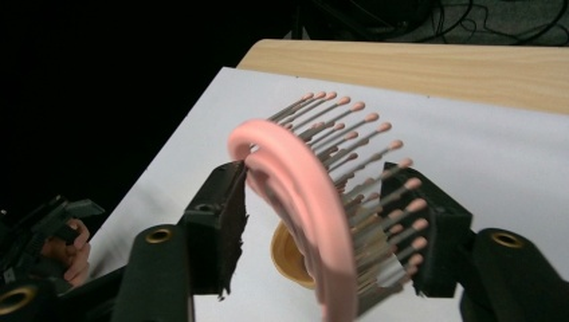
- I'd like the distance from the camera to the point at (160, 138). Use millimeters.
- 1118 mm
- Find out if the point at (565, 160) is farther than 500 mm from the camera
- no
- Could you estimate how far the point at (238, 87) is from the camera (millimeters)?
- 505 mm
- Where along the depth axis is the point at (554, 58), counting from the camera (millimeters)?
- 284 mm
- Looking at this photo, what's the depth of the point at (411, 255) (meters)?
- 0.078 m
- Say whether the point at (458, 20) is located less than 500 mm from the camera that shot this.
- no
